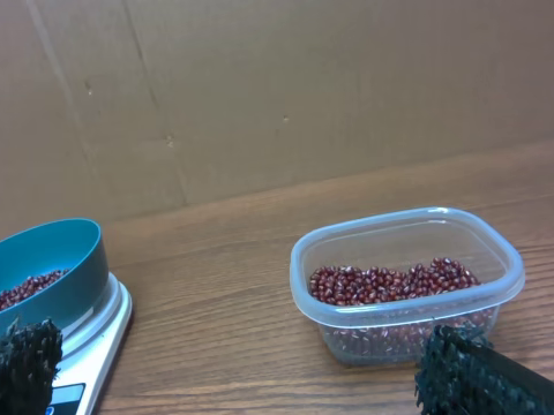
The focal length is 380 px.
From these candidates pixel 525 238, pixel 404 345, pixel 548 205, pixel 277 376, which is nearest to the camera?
pixel 404 345

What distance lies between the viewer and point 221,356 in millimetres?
331

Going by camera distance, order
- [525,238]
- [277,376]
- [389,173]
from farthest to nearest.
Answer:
[389,173]
[525,238]
[277,376]

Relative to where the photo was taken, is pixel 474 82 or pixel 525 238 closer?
pixel 525 238

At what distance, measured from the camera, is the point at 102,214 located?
0.65 meters

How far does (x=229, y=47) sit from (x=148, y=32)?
4.71 inches

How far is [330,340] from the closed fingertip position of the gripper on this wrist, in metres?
0.21

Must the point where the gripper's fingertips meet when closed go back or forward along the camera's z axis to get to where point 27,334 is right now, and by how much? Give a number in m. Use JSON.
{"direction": "back", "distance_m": 0.017}

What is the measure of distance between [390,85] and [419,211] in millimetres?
297

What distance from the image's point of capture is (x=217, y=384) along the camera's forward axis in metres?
0.30

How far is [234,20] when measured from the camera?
525mm

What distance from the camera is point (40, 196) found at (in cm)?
63.2

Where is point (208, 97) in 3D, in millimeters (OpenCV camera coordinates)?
(-106, -170, 570)

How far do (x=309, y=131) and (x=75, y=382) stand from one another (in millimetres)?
455

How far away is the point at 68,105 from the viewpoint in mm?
567

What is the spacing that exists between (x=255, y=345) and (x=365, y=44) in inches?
17.24

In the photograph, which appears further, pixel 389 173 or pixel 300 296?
pixel 389 173

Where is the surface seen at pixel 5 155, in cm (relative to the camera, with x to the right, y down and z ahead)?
(-46.3, -9.0, 59.7)

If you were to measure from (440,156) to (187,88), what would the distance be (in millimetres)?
413

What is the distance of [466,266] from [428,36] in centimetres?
36.3

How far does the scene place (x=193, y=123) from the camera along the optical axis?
58.6cm

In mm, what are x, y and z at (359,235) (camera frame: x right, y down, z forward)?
(74, 26, 346)

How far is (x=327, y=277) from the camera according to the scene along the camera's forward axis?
0.34 meters

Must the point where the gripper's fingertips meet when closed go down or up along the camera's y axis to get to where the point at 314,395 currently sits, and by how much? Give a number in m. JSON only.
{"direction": "down", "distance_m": 0.107}

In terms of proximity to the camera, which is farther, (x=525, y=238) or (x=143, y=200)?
(x=143, y=200)

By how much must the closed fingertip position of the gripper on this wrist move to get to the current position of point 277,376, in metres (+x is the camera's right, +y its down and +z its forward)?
(0.008, 0.102, 0.209)

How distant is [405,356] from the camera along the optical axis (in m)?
0.28
